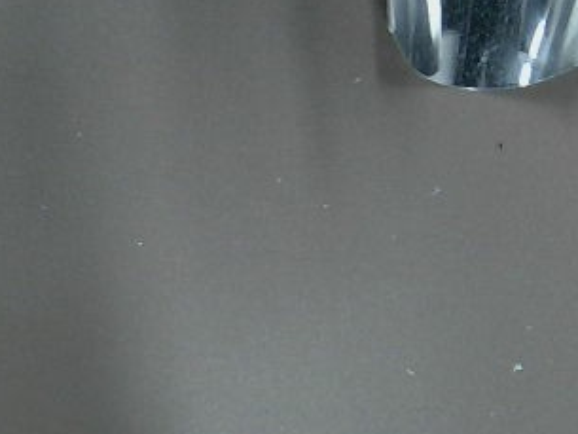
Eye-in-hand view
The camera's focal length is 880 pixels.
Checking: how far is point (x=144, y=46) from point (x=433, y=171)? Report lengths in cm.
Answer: 11.0
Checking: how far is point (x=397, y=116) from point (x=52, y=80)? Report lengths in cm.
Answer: 12.1
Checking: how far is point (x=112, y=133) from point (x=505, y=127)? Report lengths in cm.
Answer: 13.7
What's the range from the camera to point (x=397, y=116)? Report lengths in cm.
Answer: 31.4
